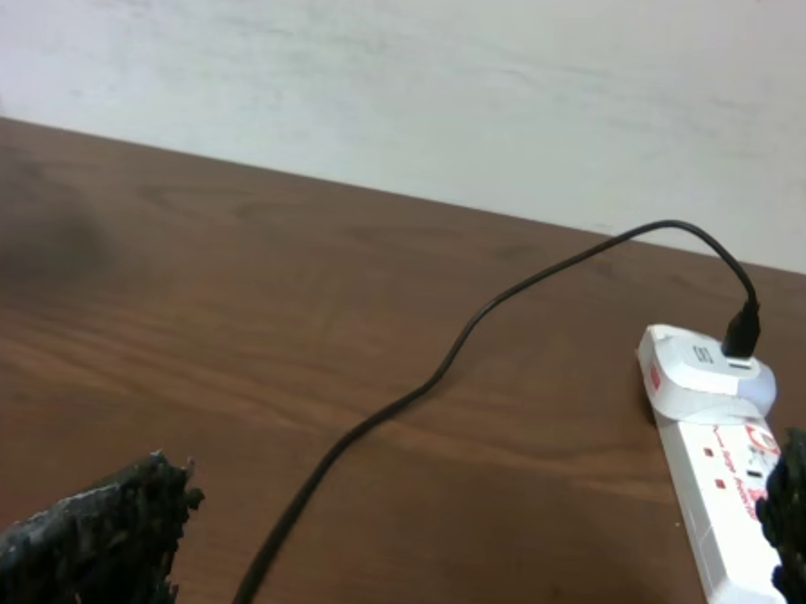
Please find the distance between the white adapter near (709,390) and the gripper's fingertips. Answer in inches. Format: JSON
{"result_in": 10.7}
